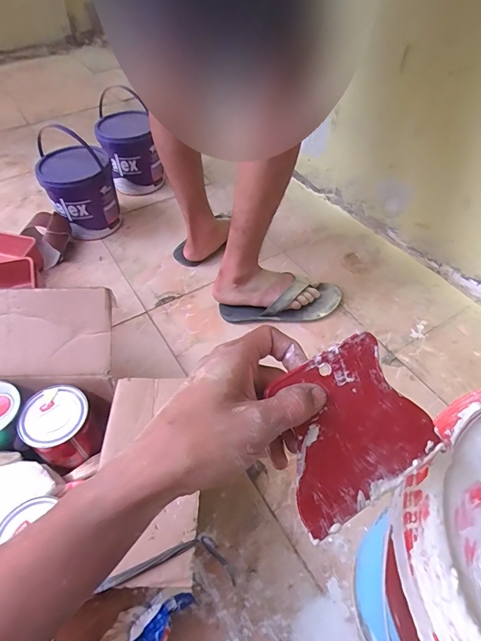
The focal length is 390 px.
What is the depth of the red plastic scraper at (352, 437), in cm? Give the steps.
Edges: (297, 508), (430, 416)
Real span ≈ 11.7 cm
Span in the image = sqrt((430 - 297)^2 + (508 - 416)^2) = 162 px
Distance = focal length * real span / span in the image = 390 * 11.7 / 162 = 28.2 cm
